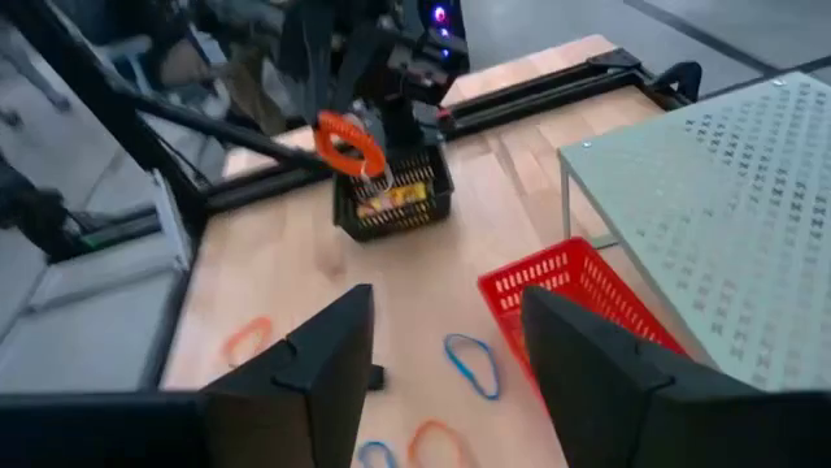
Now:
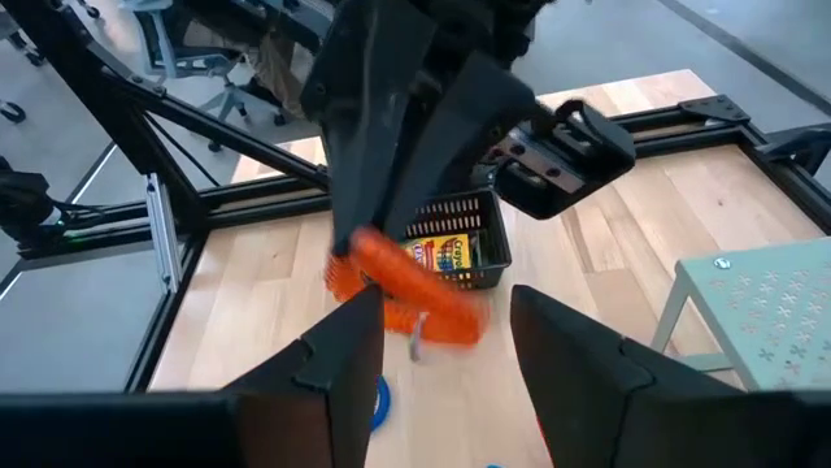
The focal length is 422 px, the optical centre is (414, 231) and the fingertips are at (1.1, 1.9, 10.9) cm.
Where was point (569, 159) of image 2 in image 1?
[438, 65]
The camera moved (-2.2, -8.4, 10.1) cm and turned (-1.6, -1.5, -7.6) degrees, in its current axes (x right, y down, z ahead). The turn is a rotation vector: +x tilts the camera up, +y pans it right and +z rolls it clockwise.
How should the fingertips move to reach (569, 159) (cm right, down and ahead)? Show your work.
In image 1: (438, 65)
Lens distortion: small
Corrected for the turn = (438, 65) rotated by (1.6, 1.5, 7.6) degrees = (472, 56)
Disparity in y = 56 − 159 = -103 px
Pixels from centre = 56 − 231 = -175 px
Depth = (focal length × move down − pixels from centre × move ahead) / disparity = (422 × (-8.4) − (-175) × 10.1) / (-103) = (-3544.8 − (-1767.5)) / (-103) = -1777.3 / (-103) = 17.3 cm
Right of the camera = (x − centre x) × depth / focal length = (569 − 414) × 17.3 / 422 = 6.4 cm
Down from the camera = (y − centre y) × depth / focal length = (159 − 231) × 17.3 / 422 = -3.0 cm
Offset = (right, down, depth) − fingertips = (6.4, -3.0, 17.3) − (1.1, 1.9, 10.9) = (5.3, -4.9, 6.4) cm
If I closed now, would that point be between the fingertips? no
